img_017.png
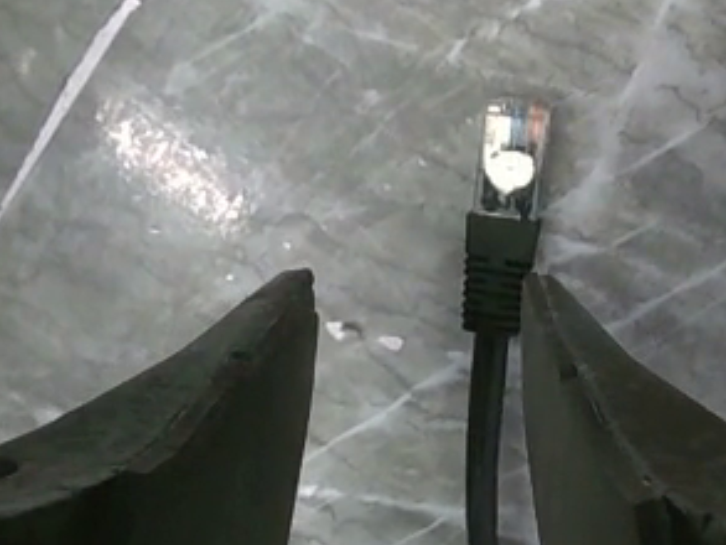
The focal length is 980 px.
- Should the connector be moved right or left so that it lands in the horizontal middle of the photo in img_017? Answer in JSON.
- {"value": "left"}
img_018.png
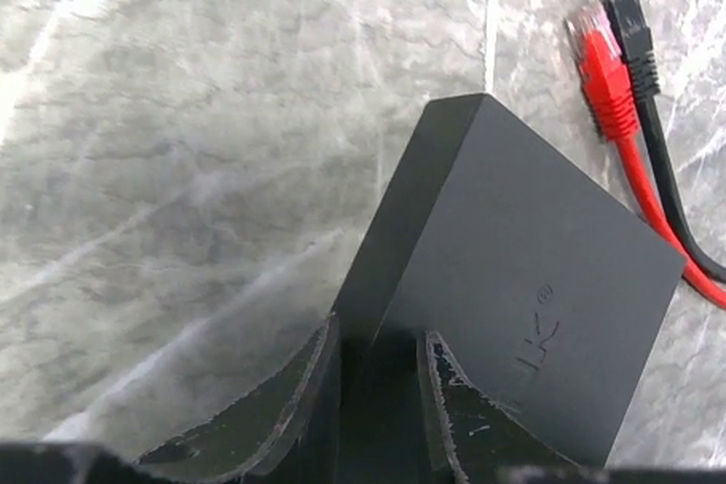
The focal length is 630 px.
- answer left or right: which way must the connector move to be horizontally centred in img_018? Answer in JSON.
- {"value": "left"}
